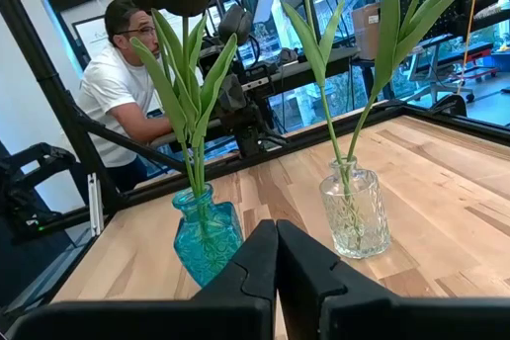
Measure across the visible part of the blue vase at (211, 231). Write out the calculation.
True size ≈ 7.0 cm
Edges: (174, 244), (238, 223)
Size in the image = √((238 - 174)² + (244 - 223)²) = 67 px
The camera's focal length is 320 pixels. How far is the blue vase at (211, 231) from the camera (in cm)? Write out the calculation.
Distance from the camera = focal length × true size / size in the image = 320 × 7.0 / 67 = 33.4 cm
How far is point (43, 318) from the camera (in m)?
0.035
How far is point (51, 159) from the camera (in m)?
0.932
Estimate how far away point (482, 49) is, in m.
3.497
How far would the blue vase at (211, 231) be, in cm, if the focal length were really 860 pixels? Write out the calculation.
Distance from the camera = focal length × true size / size in the image = 860 × 7.0 / 67 = 89.9 cm
